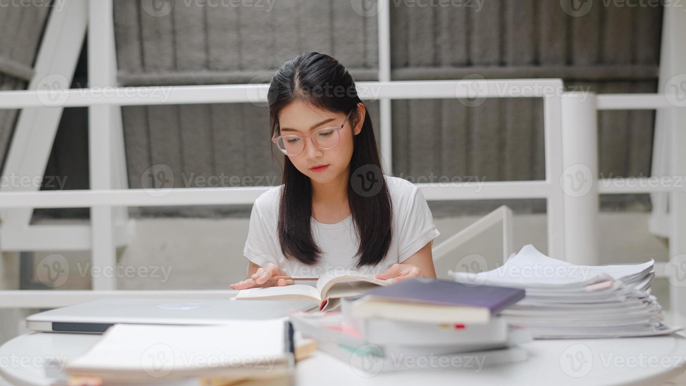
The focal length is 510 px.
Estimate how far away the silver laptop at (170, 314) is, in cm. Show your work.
Edges: (27, 325), (309, 301)
Real size ≈ 34.5 cm
Size in the image = √((309 − 27)² + (325 − 301)²) = 283 px
Distance from the camera = focal length × real size ÷ size in the image = 510 × 34.5 ÷ 283 = 62.2 cm
